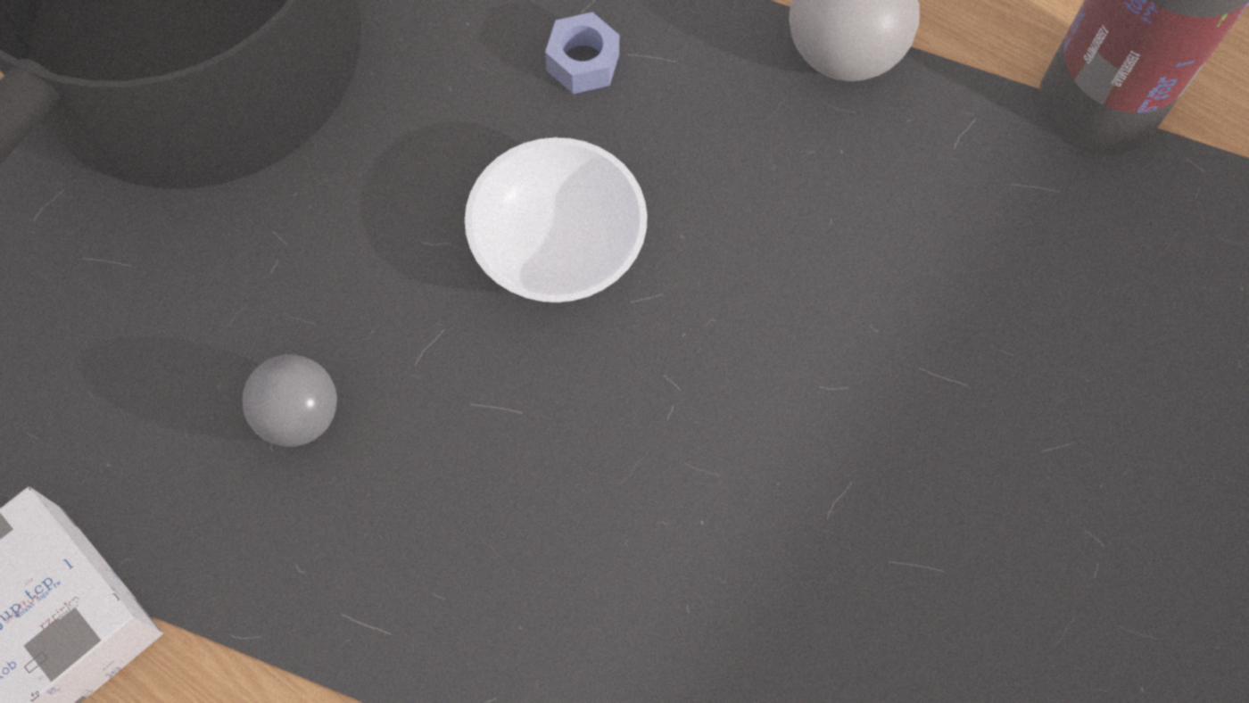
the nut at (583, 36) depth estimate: 683 millimetres
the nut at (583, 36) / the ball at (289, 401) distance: 236 millimetres
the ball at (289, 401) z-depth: 583 millimetres
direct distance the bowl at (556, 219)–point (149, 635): 256 millimetres
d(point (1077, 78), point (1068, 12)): 82 millimetres
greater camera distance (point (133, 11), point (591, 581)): point (133, 11)
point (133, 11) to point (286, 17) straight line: 148 millimetres
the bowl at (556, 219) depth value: 652 millimetres
